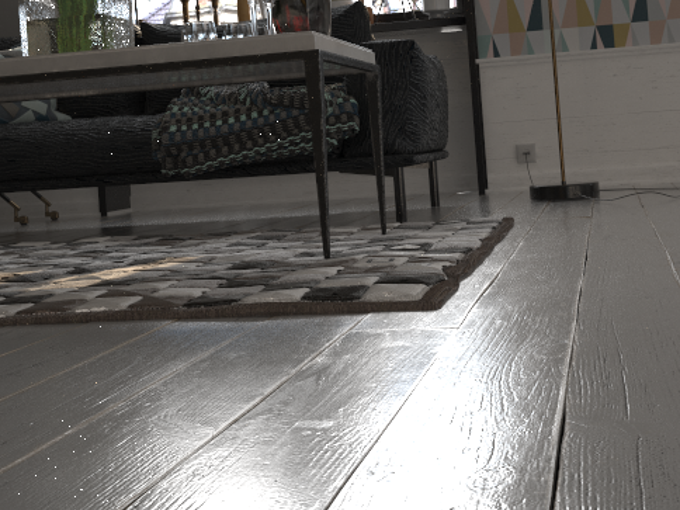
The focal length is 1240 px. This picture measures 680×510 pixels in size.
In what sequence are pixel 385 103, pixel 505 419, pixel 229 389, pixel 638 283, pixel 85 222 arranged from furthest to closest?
pixel 85 222 → pixel 385 103 → pixel 638 283 → pixel 229 389 → pixel 505 419

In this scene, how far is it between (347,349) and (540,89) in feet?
13.1

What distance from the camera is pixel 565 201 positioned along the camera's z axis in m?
4.51

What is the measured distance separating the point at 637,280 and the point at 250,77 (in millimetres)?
1514

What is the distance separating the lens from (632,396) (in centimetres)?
123

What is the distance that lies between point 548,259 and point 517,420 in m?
1.40

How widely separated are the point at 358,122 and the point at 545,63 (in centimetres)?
178

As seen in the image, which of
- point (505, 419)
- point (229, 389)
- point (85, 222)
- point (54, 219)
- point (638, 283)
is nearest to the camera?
point (505, 419)

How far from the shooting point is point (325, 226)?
2.66 m

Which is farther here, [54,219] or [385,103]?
[54,219]

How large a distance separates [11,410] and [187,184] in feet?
15.7

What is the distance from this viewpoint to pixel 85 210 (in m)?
5.90

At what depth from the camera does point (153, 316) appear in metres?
2.03

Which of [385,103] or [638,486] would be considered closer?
[638,486]

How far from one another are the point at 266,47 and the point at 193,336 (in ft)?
3.26

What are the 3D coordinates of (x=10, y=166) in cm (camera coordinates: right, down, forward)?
(-109, -29, 412)

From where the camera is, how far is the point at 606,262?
243 cm

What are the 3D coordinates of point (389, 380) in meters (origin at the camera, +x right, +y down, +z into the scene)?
(0.05, 0.14, 1.39)

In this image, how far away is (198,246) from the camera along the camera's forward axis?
3350 millimetres

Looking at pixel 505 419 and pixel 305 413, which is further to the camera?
pixel 305 413

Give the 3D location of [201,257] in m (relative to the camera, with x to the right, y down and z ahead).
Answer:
(-0.32, 0.00, 2.90)

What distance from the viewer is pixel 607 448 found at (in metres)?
1.04

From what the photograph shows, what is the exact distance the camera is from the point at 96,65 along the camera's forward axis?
2.73 meters
